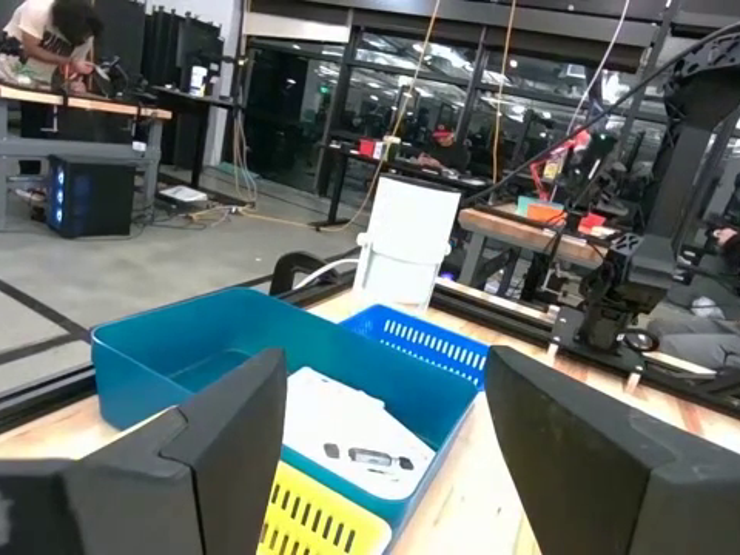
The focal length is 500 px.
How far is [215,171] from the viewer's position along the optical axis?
15.690 feet

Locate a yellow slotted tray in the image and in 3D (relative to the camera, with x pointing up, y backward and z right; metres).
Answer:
[318,517], at (-0.130, -0.268, -0.028)

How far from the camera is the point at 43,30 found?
2679 millimetres

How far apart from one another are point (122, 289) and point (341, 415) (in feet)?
7.943

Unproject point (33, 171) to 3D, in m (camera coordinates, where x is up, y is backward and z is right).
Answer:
(0.666, -3.024, -2.123)

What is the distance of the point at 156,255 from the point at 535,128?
2.949 metres

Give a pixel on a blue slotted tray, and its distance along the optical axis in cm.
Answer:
(435,339), 56.2 cm

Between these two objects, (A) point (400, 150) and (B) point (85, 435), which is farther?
(A) point (400, 150)

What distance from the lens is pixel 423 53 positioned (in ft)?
13.351

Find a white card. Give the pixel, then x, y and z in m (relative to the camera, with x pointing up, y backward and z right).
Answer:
(350, 432), at (-0.114, -0.367, -0.015)

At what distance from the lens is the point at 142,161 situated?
3.267 metres

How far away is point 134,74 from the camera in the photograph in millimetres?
3213

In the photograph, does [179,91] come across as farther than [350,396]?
Yes

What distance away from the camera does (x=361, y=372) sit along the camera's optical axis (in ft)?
1.517

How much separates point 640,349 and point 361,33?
411.2 centimetres

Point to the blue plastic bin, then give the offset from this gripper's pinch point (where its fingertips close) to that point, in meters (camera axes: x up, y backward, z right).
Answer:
(204,347), offset (-0.046, -0.357, -0.163)

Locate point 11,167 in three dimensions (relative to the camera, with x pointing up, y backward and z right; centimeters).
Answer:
(65.2, -282.5, -211.7)

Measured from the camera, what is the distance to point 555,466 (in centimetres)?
8.0

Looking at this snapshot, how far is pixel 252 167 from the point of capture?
475.9cm

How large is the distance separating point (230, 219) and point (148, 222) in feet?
2.477

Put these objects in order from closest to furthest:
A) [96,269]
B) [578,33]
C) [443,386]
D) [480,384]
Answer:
[443,386] < [480,384] < [96,269] < [578,33]
